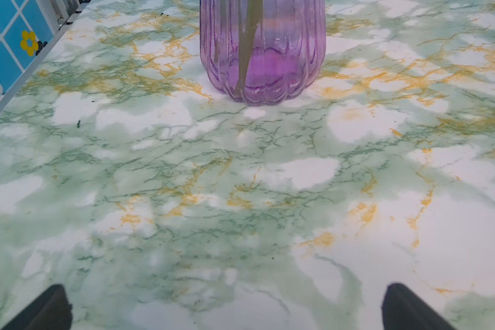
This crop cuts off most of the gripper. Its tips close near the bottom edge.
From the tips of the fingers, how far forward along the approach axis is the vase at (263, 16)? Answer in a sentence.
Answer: The along-axis distance from the fingertips to the vase works out to 175 millimetres.
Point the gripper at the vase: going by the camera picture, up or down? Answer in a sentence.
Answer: Per the wrist feed, pointing the jaws at the vase needs a move up.
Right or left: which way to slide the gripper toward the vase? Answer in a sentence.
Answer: With respect to the fingers, the vase is located on the right.
